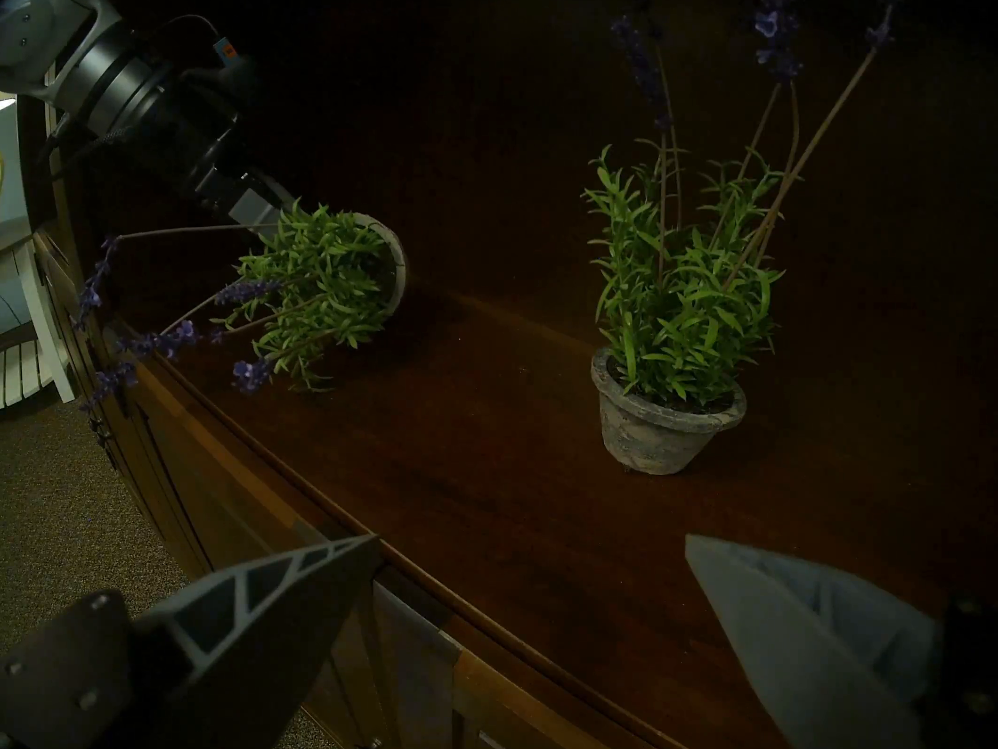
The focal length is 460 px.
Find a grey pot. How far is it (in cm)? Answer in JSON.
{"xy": [656, 440], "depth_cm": 27.5}
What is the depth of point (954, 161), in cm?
22.6
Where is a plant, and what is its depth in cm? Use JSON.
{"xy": [681, 310], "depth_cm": 23.6}
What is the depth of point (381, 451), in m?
0.289
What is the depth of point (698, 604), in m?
0.226
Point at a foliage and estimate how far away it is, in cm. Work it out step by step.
Position in the image: (313, 271)
Edges: (264, 251), (369, 338)
Span in the image = √((369 − 264)² + (338 − 251)²) = 136 px
Physical span ≈ 9.2 cm
Distance from the camera = focal length × physical span ÷ span in the image = 460 × 9.2 ÷ 136 = 31.1 cm
